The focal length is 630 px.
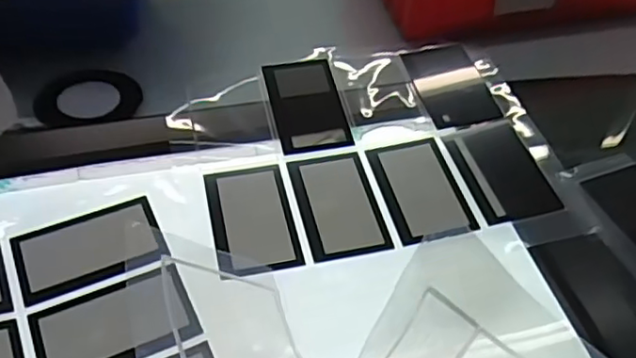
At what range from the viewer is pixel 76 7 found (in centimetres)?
57.6

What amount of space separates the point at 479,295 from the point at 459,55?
21.8 cm

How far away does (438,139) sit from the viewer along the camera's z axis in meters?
0.456

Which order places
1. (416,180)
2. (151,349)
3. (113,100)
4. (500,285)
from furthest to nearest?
(113,100), (416,180), (500,285), (151,349)

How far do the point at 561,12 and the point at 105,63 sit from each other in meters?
0.437

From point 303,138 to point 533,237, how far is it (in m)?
0.170

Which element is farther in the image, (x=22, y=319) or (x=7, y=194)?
(x=7, y=194)

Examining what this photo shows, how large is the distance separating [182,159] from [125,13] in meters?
0.250

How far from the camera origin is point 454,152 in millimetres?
449

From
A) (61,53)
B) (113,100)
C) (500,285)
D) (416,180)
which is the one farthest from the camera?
(61,53)

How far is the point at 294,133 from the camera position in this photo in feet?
1.494

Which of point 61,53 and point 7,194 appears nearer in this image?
point 7,194

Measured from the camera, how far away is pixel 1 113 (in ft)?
1.578

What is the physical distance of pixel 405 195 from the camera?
1.390ft

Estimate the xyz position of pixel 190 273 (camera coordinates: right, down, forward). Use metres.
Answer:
(-0.076, 0.056, 0.376)

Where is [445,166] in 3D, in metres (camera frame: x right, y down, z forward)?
(0.089, -0.009, 0.440)

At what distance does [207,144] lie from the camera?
1.466ft

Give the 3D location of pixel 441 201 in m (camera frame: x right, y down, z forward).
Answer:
(0.082, 0.015, 0.420)

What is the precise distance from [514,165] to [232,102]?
0.683 feet

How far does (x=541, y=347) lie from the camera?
35.6 centimetres

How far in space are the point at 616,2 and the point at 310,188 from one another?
38.7 cm

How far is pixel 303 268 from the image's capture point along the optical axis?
38.3 cm

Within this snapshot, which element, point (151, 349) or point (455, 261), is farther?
point (455, 261)
